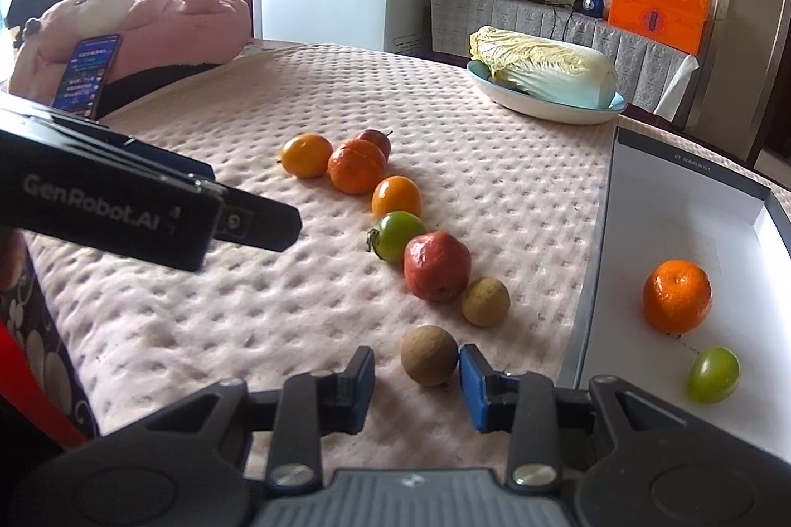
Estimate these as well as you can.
> Which way should the camera turn, right or left, for the tangerine at (677,296) to leave the frame before whatever is at the centre of the current view does?
left
> Which way in the image would the green persimmon need to slide to cover the tangerine at (677,296), right or left?
right
> If a crop mistakenly cut the phone out of the photo, which half was removed, right or left?
left
> To shift a digital zoom from framing the green persimmon to framing the small green fruit at (713,375), which horizontal direction must the view pan in the image, right or left?
right
> Relative to the grey box at (592,292), is the camera's pointing error a leftward one?
yes
> Which way would a fan aimed from the red fruit at (437,267) at the pink plush toy push the air, right or left as seen by the camera?
left
